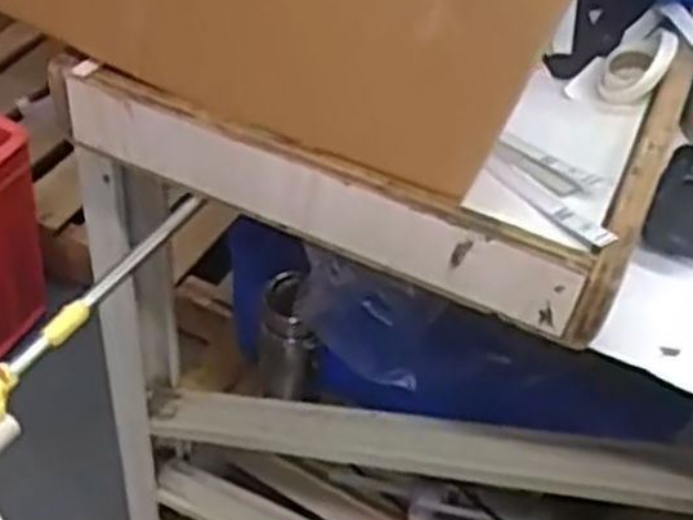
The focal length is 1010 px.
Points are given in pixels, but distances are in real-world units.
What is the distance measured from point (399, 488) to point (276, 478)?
0.462ft

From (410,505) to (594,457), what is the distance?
349 millimetres

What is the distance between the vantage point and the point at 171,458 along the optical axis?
119.3 cm

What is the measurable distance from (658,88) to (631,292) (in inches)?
6.46

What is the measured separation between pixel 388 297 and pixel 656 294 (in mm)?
380

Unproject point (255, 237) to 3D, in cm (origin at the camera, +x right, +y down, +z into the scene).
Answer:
(-10.2, -2.6, 112.5)

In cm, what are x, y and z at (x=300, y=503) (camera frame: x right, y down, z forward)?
(-5.1, 27.2, 114.4)

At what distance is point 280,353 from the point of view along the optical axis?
3.586 ft

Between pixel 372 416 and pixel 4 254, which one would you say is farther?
pixel 4 254

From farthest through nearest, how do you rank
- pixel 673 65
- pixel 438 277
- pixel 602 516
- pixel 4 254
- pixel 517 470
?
1. pixel 4 254
2. pixel 602 516
3. pixel 517 470
4. pixel 673 65
5. pixel 438 277

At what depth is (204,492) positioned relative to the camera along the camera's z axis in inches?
45.78

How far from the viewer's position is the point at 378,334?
3.315ft

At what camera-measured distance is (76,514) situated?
1.383 metres

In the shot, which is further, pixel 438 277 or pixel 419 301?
pixel 419 301

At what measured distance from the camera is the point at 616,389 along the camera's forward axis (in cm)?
96.4

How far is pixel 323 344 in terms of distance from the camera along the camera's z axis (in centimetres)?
104.6

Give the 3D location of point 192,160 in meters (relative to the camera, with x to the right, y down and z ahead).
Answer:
(-0.101, -0.066, 0.656)

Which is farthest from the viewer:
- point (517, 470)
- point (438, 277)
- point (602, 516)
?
point (602, 516)

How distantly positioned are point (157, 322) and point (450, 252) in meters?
0.503

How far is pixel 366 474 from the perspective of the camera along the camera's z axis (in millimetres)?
1140

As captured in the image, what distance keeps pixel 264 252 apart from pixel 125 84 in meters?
0.472

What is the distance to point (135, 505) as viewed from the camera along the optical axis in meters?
1.241

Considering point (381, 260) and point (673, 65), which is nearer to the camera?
point (381, 260)
